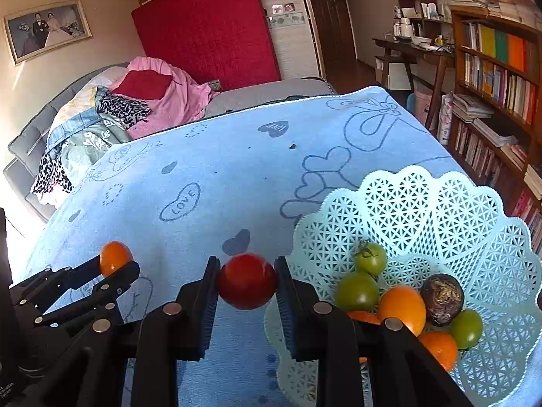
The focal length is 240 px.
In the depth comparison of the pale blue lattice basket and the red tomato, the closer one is the red tomato.
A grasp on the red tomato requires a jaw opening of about 27 millimetres.
